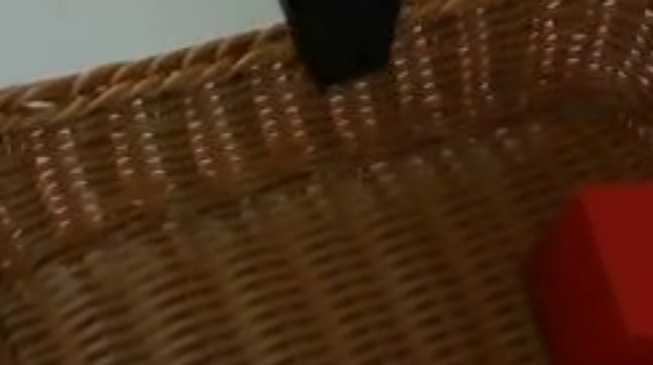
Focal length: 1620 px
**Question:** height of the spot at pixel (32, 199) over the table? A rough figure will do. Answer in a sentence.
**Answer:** It's 4 centimeters up.

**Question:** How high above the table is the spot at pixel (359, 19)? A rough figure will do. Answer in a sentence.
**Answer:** Its height is 15 centimeters.

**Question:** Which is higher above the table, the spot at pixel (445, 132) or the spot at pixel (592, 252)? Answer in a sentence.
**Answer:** The spot at pixel (592, 252) is higher.

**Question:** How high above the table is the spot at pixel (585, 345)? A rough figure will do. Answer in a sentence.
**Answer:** It's 4 centimeters up.

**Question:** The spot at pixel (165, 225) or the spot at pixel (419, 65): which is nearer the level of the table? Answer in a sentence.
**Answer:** The spot at pixel (165, 225) is lower.

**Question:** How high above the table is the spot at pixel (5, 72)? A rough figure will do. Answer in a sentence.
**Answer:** It's 0 centimeters up.

